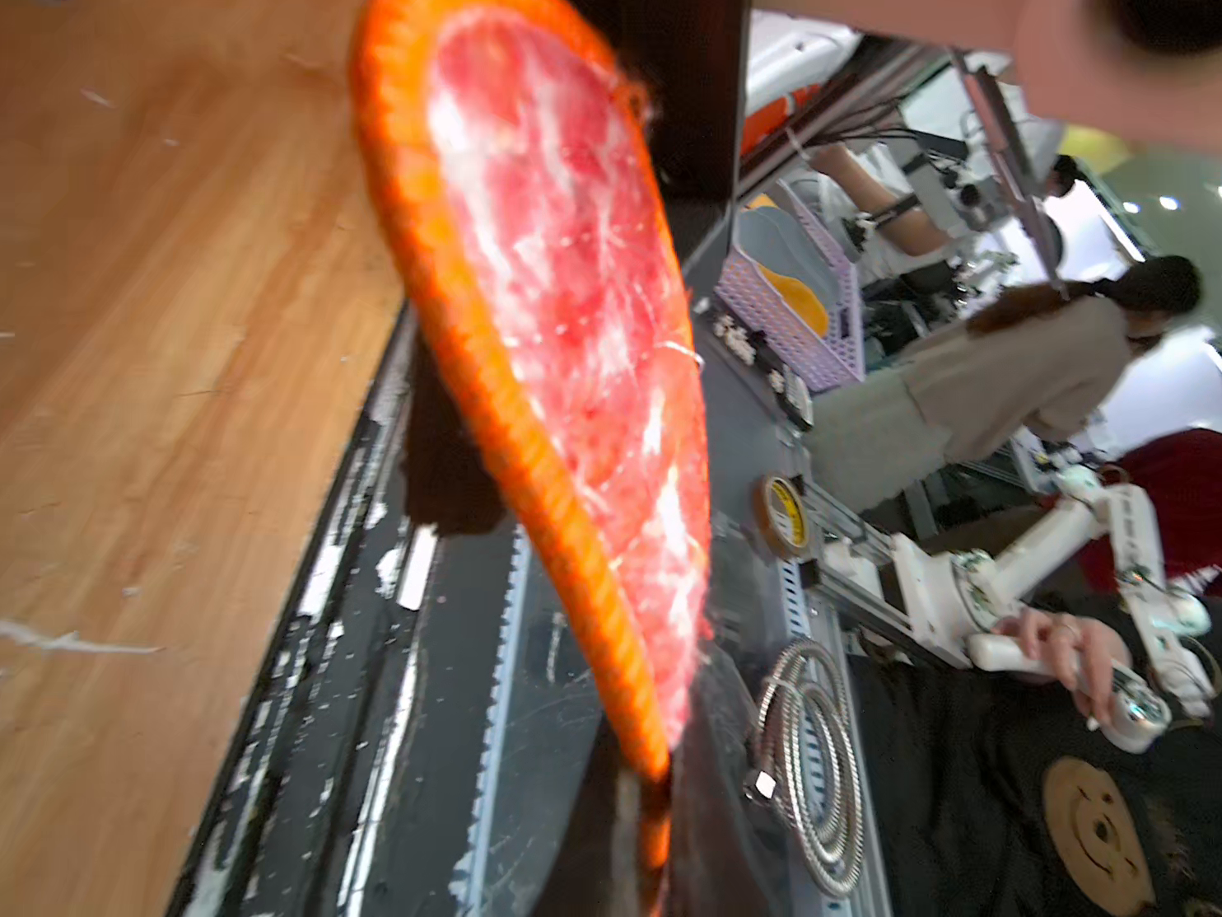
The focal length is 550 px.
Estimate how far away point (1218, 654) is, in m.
0.588
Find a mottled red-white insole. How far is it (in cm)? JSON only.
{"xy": [541, 160], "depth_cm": 7.1}
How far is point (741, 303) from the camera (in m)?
0.750
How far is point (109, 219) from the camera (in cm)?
28.3
